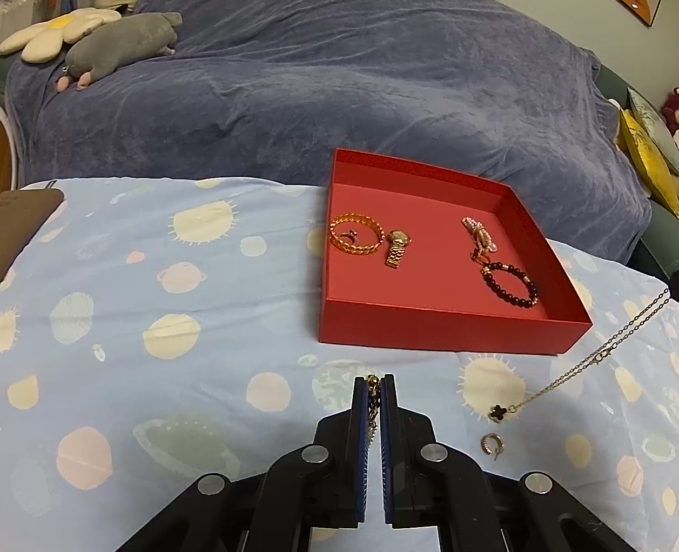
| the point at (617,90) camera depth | 106 centimetres |
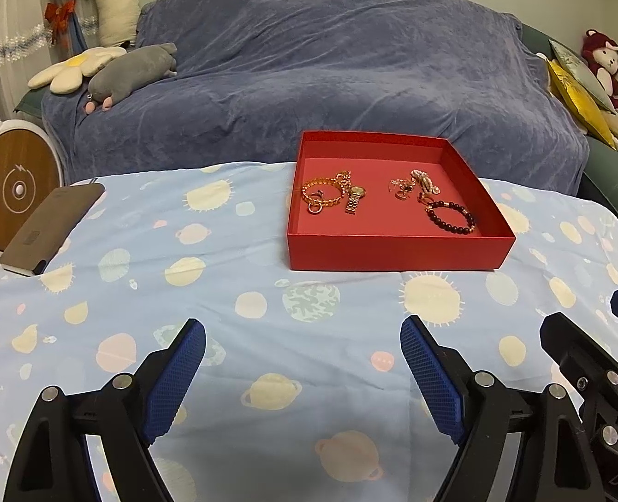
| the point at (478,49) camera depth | 90 centimetres |
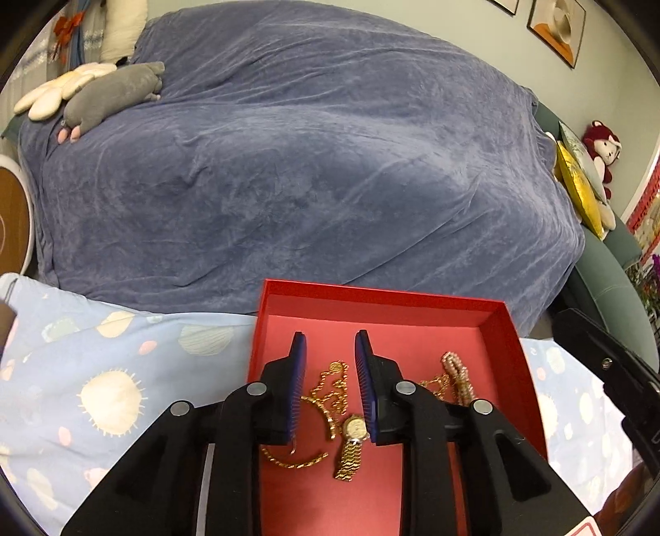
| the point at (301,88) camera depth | 67 centimetres |
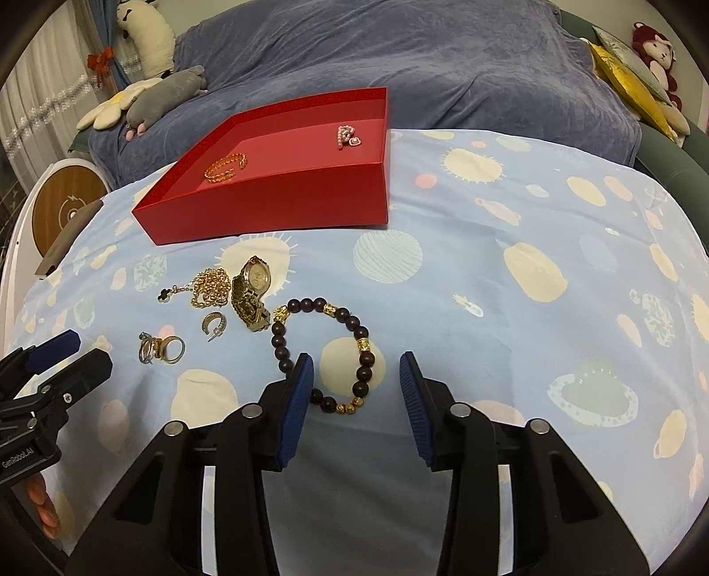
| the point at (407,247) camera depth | 18 centimetres |
